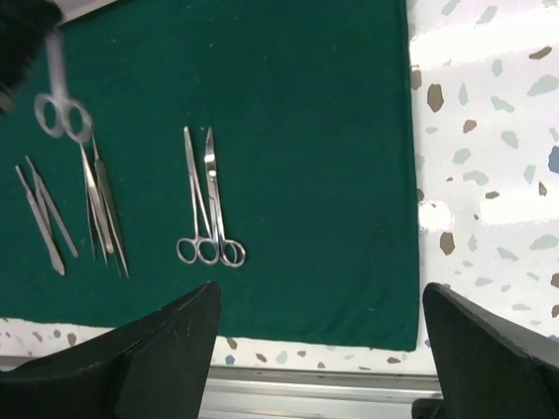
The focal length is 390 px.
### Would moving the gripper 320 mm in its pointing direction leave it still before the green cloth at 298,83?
No.

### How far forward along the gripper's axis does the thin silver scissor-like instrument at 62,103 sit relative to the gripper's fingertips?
282 mm.

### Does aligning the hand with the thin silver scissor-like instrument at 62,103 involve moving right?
No.

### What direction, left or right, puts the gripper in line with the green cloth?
Left.

